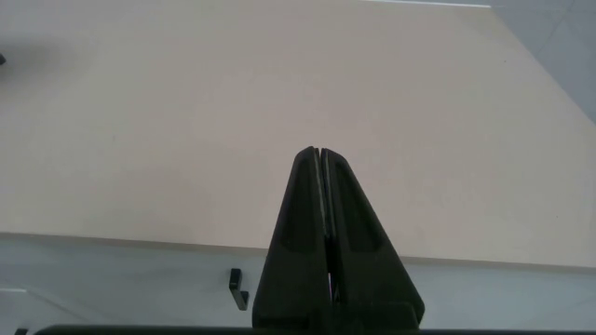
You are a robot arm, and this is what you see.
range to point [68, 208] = 286 mm
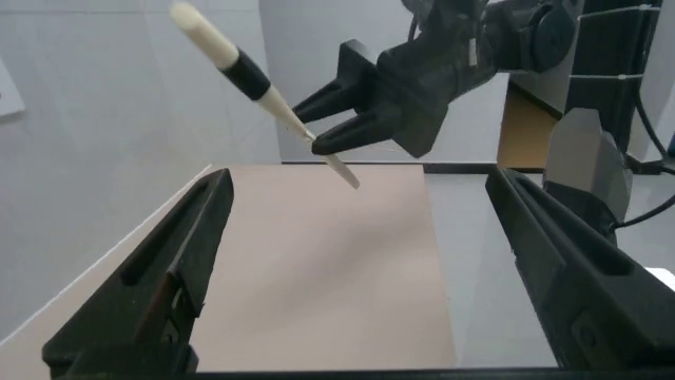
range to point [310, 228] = 657 mm
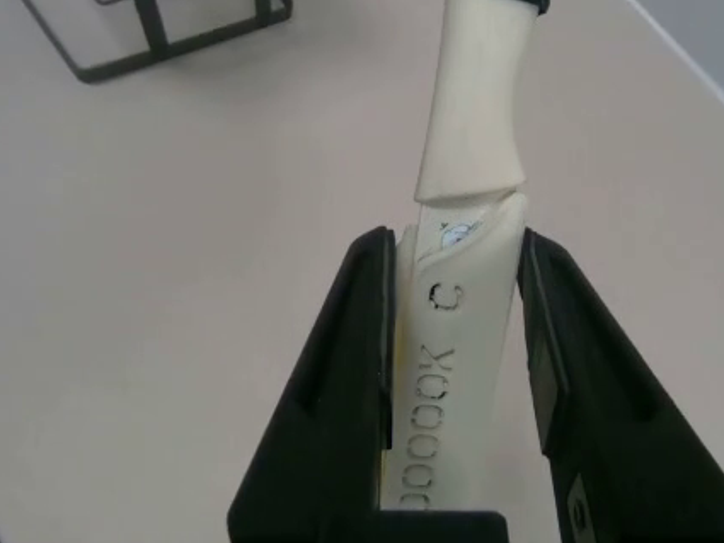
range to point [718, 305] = 373 mm
